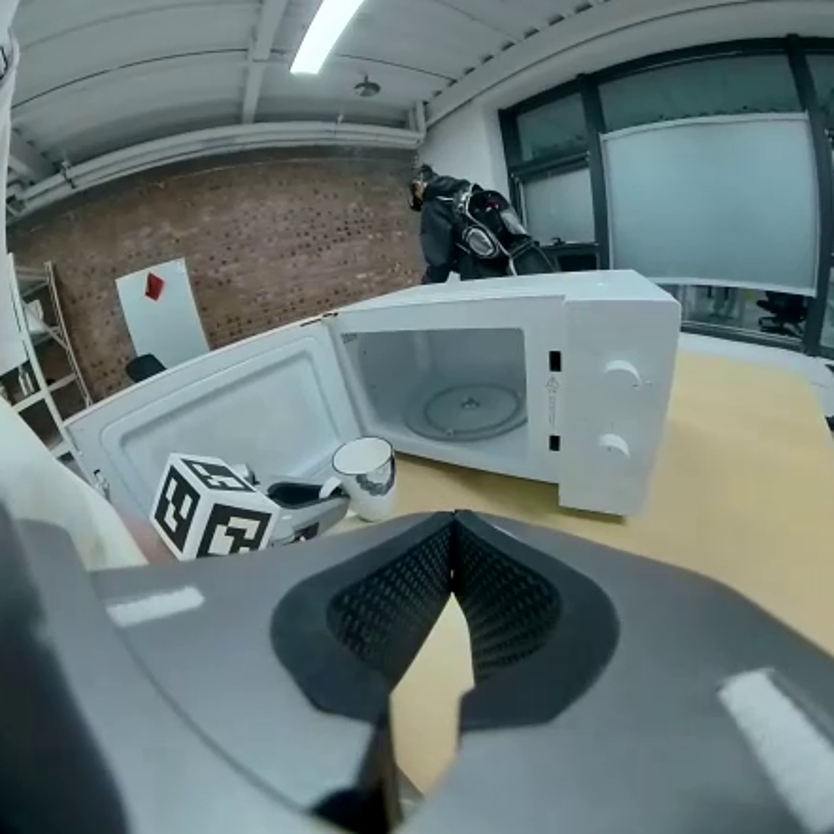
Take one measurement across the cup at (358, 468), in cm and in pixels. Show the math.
Real size ≈ 9.8 cm
Opposite edges: (358, 440), (358, 516)
Size in pixels = 516 − 440 = 76 px
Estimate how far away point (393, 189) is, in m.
2.913
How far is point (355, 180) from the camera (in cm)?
262.2
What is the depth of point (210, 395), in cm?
27.5
